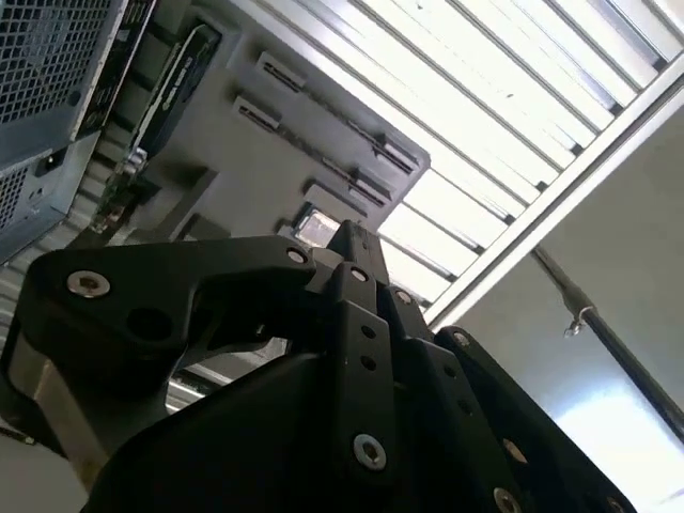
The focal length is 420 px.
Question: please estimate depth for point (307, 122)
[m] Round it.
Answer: 0.33 m.

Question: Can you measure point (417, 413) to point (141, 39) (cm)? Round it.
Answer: 34 cm.

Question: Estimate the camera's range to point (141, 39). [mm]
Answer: 311 mm.

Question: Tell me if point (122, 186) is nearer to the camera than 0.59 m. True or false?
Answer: True.

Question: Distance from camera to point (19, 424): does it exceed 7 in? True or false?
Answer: False.

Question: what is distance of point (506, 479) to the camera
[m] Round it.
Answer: 0.07 m.

